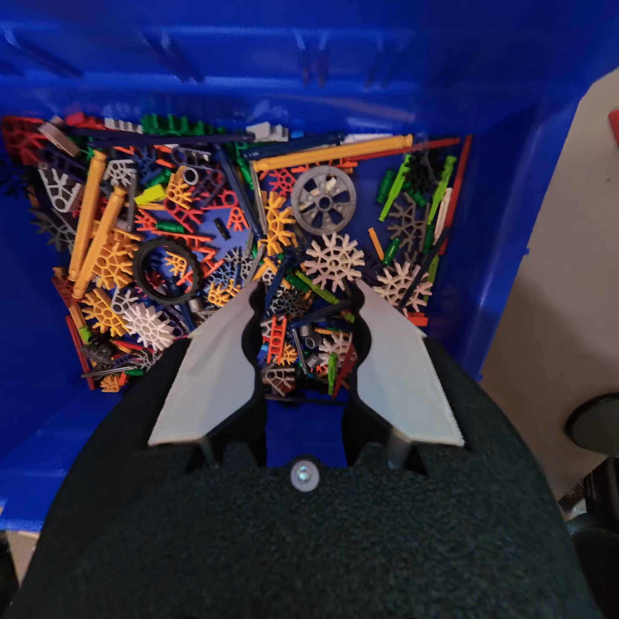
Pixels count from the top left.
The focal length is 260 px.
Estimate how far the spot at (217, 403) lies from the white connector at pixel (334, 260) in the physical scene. ~11.8 cm
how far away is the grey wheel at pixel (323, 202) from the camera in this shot It's 15.6 cm away.
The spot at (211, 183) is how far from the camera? Close to 15.2 cm.
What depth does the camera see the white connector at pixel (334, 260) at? I'd estimate 16.5 cm.
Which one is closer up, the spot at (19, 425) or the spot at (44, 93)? The nearer one is the spot at (44, 93).
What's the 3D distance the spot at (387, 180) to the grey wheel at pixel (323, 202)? Around 3.8 cm, point to point.
